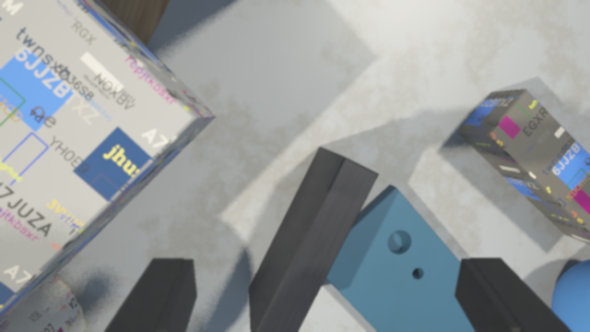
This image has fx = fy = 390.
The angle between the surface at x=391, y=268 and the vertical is 90°.
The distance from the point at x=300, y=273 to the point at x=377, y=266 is 0.07 m.
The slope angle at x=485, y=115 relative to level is 90°.
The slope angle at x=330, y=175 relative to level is 89°.
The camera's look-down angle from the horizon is 79°.
